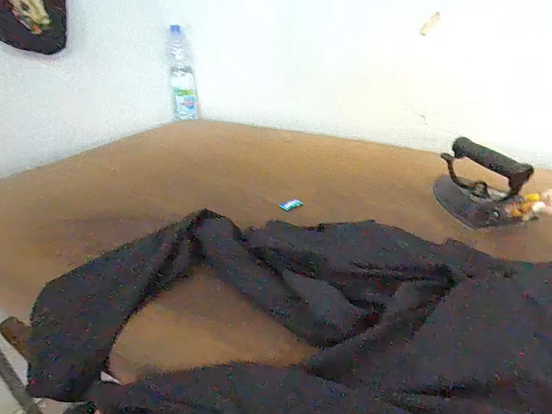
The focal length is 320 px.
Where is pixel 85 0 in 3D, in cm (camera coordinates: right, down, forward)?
(-53.2, -57.6, 88.9)

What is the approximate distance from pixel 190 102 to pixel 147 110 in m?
0.180

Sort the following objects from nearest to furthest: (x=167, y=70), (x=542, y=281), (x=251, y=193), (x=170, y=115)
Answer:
(x=542, y=281)
(x=251, y=193)
(x=167, y=70)
(x=170, y=115)

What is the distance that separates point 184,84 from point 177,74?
47 mm

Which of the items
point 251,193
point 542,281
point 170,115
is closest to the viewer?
point 542,281

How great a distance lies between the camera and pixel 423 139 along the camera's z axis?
3.187ft

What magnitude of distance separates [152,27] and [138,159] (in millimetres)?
552

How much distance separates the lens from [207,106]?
128.1 cm

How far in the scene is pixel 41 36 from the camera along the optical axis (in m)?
0.883

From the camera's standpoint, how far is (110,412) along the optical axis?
0.892 ft

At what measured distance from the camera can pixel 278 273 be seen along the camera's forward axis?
415mm

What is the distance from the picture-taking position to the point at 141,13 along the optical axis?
104.2 cm

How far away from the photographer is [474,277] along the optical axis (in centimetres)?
42.5

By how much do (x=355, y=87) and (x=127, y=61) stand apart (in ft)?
2.610

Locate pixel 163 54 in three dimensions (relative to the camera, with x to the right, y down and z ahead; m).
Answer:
(-0.409, -0.553, 1.156)

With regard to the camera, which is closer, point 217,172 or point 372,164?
point 372,164

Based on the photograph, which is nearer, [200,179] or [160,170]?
[160,170]

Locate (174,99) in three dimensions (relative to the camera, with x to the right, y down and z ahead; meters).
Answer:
(-0.396, -0.417, 1.237)

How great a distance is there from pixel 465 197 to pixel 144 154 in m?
0.753

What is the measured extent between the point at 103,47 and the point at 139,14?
0.169m

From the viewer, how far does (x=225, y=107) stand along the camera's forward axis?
130.3cm

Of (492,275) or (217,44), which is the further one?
(217,44)

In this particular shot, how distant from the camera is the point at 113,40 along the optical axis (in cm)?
101.1
